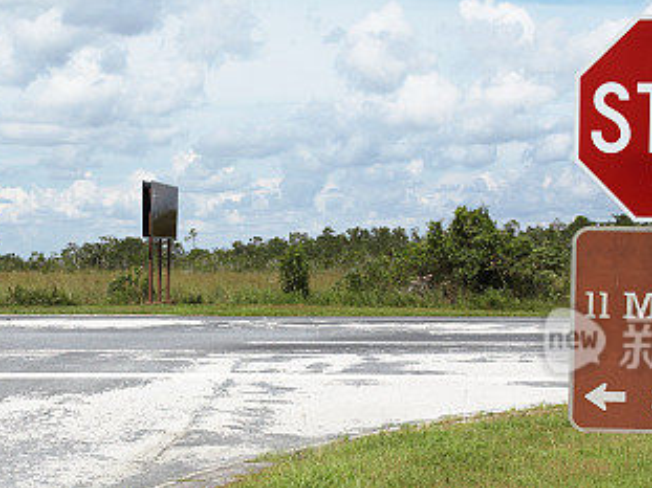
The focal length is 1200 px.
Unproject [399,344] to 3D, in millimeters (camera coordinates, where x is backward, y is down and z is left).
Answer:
(-19862, 1661, -1179)

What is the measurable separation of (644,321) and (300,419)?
23.2 feet

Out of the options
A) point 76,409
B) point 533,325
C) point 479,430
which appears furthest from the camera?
point 533,325

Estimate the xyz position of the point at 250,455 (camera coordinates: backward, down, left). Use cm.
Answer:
(-935, 167, 59)

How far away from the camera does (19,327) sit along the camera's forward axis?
2447 cm

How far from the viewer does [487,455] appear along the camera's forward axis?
8509 millimetres

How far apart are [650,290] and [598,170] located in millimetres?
481

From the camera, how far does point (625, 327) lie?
4609mm

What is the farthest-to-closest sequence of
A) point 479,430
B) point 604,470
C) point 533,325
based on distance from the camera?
point 533,325
point 479,430
point 604,470

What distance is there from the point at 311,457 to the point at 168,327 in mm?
16035

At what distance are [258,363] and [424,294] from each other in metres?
16.9

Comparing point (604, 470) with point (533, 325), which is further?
point (533, 325)

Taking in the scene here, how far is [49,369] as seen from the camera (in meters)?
15.5

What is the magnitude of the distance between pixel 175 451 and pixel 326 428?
1781mm

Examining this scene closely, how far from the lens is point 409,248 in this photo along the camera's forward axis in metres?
34.8

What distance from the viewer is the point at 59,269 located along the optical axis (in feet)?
173

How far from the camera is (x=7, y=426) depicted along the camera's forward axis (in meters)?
10.8

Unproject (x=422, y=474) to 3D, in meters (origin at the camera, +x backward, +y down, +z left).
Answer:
(-7.84, 1.50, -0.62)

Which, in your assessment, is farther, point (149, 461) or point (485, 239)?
point (485, 239)

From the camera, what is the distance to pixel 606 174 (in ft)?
15.2

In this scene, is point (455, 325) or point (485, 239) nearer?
point (455, 325)

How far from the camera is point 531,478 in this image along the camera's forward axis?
778cm

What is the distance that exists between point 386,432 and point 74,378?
584cm
